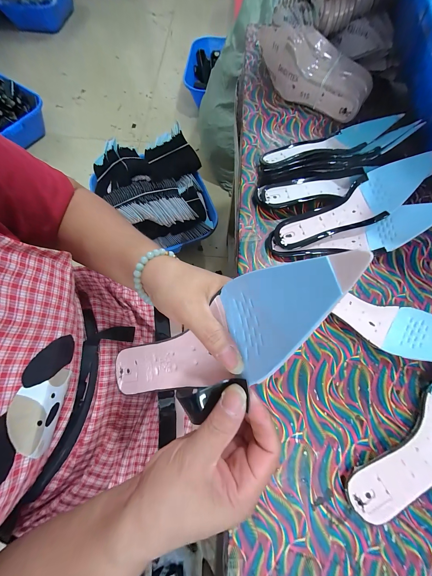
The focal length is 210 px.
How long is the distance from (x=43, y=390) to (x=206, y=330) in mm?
162

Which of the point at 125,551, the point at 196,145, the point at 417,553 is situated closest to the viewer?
the point at 125,551

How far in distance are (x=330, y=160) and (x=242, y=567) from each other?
0.563 m

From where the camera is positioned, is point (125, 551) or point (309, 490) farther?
point (309, 490)

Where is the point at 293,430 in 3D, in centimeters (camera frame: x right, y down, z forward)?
(9.8, 18.0, 26.9)

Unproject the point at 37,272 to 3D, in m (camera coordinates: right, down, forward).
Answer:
(-0.165, -0.014, 0.198)

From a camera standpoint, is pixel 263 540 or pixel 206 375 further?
pixel 263 540

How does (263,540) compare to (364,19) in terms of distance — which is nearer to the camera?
(263,540)

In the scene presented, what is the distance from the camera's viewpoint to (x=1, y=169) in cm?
19.4

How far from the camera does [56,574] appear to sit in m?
0.162

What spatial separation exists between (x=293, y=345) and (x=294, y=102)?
23.39 inches

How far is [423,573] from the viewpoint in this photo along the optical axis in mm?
228

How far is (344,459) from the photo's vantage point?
0.856 feet

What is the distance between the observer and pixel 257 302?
15.1 centimetres

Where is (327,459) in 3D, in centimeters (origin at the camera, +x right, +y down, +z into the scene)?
(13.6, 20.9, 26.1)

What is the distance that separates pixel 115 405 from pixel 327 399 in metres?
0.290

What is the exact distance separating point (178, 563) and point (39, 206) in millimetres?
1129

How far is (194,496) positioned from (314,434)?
0.194 m

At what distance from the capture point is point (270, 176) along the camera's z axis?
1.231 ft

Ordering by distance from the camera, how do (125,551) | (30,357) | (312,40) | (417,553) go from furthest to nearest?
(312,40)
(417,553)
(30,357)
(125,551)

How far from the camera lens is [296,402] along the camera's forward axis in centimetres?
28.1

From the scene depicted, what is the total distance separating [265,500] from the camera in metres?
0.247

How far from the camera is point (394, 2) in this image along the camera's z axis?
1.419 ft
